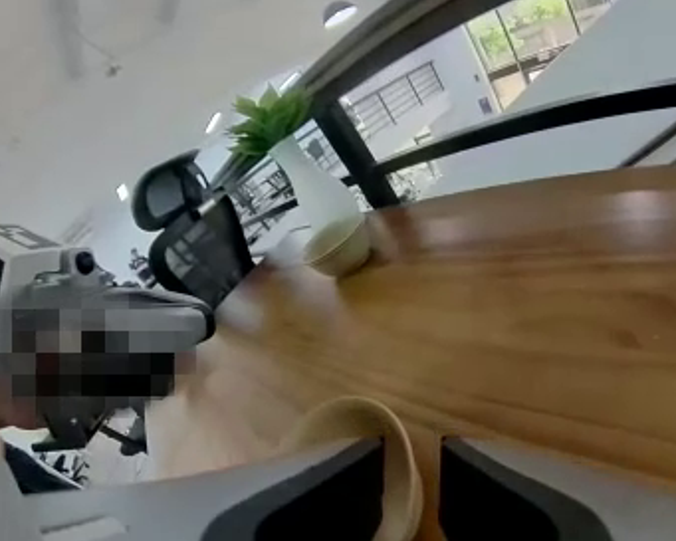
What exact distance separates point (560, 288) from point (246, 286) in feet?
2.36

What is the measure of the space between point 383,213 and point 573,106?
35.7cm

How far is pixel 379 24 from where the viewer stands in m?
0.38

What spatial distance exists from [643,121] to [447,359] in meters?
1.93

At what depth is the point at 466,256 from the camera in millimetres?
306

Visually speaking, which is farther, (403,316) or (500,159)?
(500,159)

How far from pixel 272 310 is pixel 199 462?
27.3 centimetres

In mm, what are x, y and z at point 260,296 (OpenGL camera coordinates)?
(-166, -53, -656)

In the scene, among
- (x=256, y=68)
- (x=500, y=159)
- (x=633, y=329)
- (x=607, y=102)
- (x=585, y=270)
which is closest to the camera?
(x=633, y=329)

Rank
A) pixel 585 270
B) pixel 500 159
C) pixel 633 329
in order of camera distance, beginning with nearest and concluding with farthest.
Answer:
pixel 633 329 → pixel 585 270 → pixel 500 159

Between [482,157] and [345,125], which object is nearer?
[345,125]

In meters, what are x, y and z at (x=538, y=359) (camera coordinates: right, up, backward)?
(0.134, -0.061, -0.169)

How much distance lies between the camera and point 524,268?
9.44 inches

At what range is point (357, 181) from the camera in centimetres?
68.2

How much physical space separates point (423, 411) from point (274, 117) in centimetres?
48.3

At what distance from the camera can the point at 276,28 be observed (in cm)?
474.5

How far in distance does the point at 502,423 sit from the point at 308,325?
30.2 cm

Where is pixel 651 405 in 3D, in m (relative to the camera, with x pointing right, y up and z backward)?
(0.165, -0.073, -0.097)

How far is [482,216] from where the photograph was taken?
34.1cm

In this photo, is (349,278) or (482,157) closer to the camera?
(349,278)

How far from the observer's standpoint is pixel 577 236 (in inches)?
8.69

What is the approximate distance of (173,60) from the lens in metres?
4.21

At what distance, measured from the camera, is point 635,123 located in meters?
1.06
